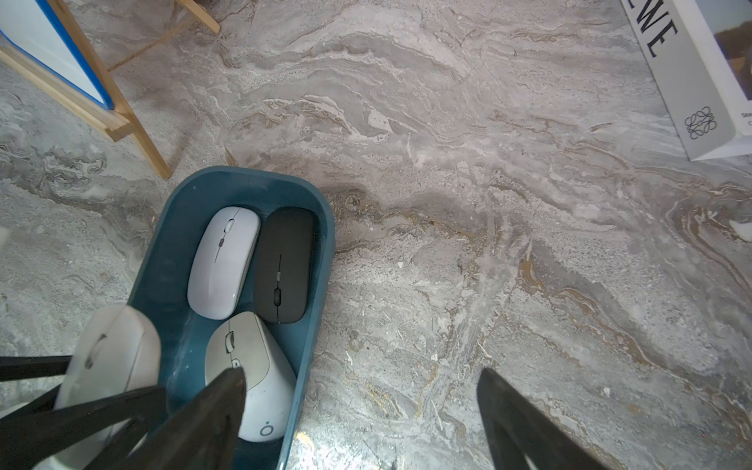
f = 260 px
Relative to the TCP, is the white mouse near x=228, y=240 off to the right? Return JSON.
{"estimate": false}
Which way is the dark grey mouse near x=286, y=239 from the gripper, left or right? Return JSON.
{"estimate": "left"}
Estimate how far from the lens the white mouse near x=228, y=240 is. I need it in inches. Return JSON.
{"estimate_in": 10.6}
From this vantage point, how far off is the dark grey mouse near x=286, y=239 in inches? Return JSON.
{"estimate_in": 10.3}
